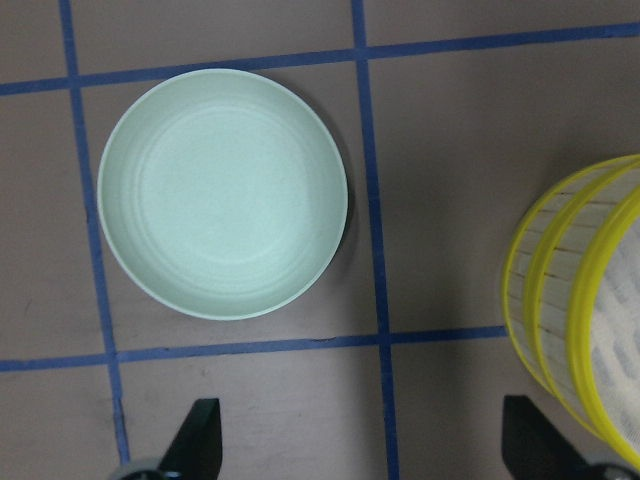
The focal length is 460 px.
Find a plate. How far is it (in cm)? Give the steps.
Position in the image: (223, 180)
Edge pixels: (182, 75), (262, 313)
Size in the image = √((262 - 182)² + (313 - 75)²) = 251 px
Actual size ≈ 20.0 cm
Depth = focal length · actual size / size in the image = 460 · 20.0 / 251 = 36.7 cm
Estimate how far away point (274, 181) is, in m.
0.388
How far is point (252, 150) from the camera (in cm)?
38.6
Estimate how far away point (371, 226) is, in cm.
39.2
